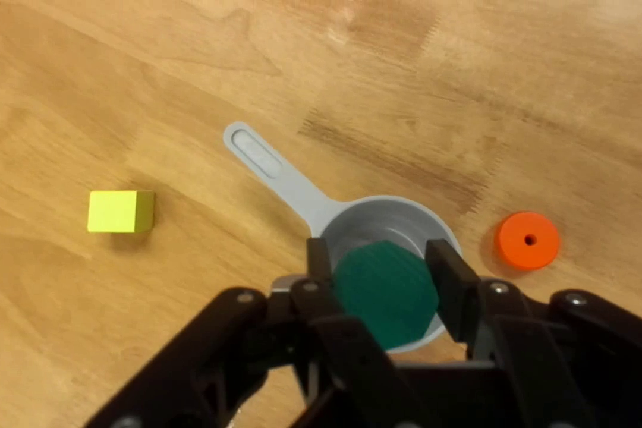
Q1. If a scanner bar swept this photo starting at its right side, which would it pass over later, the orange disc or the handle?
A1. the handle

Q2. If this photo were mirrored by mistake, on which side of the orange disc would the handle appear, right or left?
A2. right

